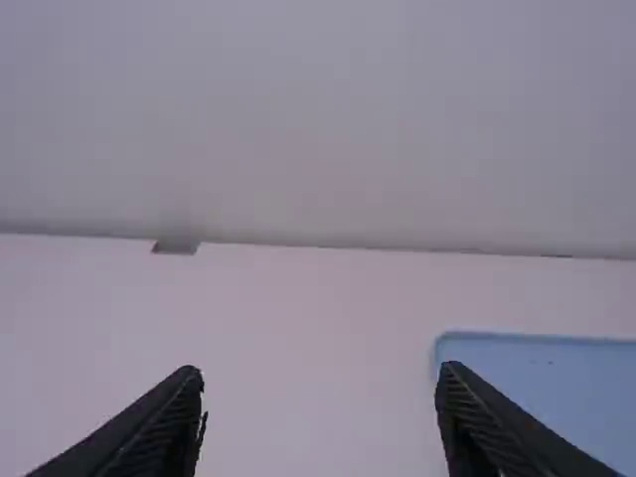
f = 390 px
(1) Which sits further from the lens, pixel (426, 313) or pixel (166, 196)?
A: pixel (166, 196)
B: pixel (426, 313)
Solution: A
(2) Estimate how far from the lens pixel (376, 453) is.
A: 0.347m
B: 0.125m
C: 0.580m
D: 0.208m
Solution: A
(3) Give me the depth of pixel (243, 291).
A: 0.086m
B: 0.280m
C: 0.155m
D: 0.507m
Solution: D
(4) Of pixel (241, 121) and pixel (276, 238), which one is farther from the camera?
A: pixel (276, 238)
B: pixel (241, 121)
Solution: A
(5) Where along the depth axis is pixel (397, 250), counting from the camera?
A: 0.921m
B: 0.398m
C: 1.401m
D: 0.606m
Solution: D
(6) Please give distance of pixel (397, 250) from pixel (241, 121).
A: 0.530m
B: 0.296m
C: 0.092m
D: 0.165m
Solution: B
